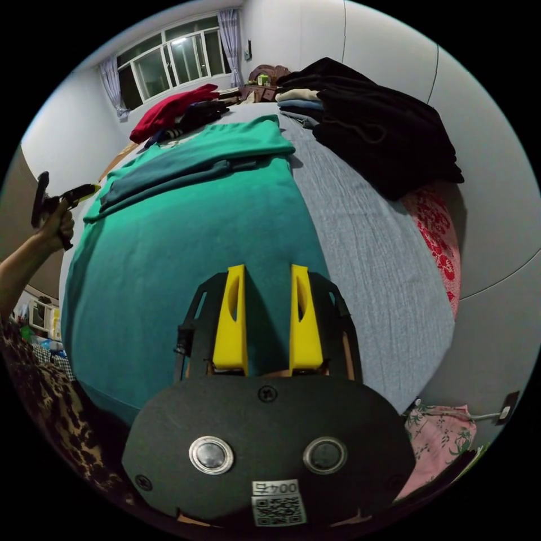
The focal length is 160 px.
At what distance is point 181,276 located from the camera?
174mm

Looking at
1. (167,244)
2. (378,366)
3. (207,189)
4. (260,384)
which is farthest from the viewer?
(207,189)

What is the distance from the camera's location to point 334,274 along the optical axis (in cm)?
17.3

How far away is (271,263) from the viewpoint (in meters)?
0.175

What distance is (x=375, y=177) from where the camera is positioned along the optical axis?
21.8 centimetres

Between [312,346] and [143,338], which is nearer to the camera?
[312,346]

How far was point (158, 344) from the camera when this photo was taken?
0.142 metres

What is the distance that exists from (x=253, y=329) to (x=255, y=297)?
0.033m

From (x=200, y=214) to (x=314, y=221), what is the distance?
0.166m

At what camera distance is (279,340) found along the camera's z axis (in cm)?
14.3

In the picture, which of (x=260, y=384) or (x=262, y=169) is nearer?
(x=260, y=384)

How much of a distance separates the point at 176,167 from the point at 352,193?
35.0 cm

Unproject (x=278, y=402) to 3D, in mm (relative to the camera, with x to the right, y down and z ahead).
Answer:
(2, 43, 42)

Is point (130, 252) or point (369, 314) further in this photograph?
point (130, 252)

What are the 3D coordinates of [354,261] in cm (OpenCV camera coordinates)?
(10.3, -1.6, 17.9)

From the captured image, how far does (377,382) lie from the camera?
123 mm

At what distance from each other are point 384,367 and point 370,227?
186 millimetres

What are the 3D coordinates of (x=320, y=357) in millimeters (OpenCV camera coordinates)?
(22, 37, 62)

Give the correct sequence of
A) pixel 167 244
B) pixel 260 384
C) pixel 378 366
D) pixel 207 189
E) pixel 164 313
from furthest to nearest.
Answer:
pixel 207 189 → pixel 167 244 → pixel 164 313 → pixel 378 366 → pixel 260 384

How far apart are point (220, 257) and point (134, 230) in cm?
19.5

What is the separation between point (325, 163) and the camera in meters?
0.264

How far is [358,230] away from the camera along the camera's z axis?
7.73 inches

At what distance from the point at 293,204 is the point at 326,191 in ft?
0.242
